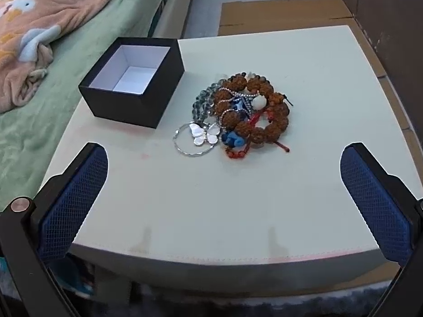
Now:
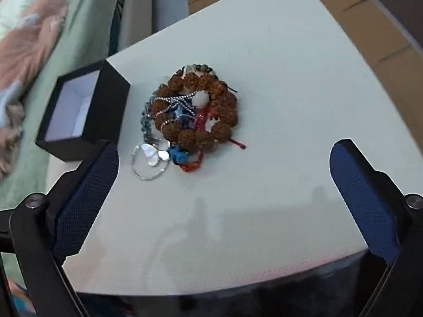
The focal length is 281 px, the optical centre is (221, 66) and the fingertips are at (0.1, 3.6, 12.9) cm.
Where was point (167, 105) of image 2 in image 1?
[231, 97]
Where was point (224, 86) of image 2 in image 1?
[283, 97]
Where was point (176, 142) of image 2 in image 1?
[231, 130]
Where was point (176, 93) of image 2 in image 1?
[240, 90]
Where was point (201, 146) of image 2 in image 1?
[255, 138]
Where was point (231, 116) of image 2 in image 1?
[284, 123]
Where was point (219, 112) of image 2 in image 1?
[274, 117]
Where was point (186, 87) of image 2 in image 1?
[247, 88]
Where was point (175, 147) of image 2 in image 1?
[230, 133]
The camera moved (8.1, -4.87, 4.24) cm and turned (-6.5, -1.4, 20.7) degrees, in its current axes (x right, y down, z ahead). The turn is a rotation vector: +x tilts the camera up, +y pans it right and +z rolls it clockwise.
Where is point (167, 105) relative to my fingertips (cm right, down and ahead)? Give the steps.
Same point in image 1: (231, 97)
Lens distortion: small
With the camera's turn undone = (231, 97) rotated by (6.5, 1.4, -20.7) degrees = (242, 59)
Parallax in x = 242 - 167 = 75 px
Pixels from centre = 242 - 221 = 21 px
Depth = (focal length * move right - pixels from centre * move ahead) / parallax = (281 * 8.1 - 21 * 4.24) / 75 = (2276.1 - 89.04) / 75 = 2187.06 / 75 = 29.2 cm
Right of the camera = (x - centre x) * depth / focal length = (167 - 221) * 29.2 / 281 = -5.6 cm
Down from the camera = (y - centre y) * depth / focal length = (105 - 66) * 29.2 / 281 = 4.1 cm
Offset = (right, down, depth) - fingertips = (-5.6, 4.1, 29.2) - (0.1, 3.6, 12.9) = (-5.7, 0.5, 16.3) cm
Is that point where the fingertips would close? no
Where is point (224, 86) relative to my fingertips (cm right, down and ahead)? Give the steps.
Same point in image 1: (283, 97)
Lens distortion: small
With the camera's turn undone = (283, 97) rotated by (6.5, 1.4, -20.7) degrees = (291, 41)
Parallax in x = 291 - 224 = 67 px
Pixels from centre = 291 - 221 = 70 px
Depth = (focal length * move right - pixels from centre * move ahead) / parallax = (281 * 8.1 - 70 * 4.24) / 67 = (2276.1 - 296.8) / 67 = 1979.3 / 67 = 29.5 cm
Right of the camera = (x - centre x) * depth / focal length = (224 - 221) * 29.5 / 281 = 0.3 cm
Down from the camera = (y - centre y) * depth / focal length = (86 - 66) * 29.5 / 281 = 2.1 cm
Offset = (right, down, depth) - fingertips = (0.3, 2.1, 29.5) - (0.1, 3.6, 12.9) = (0.2, -1.5, 16.6) cm
Is that point where the fingertips would close? no
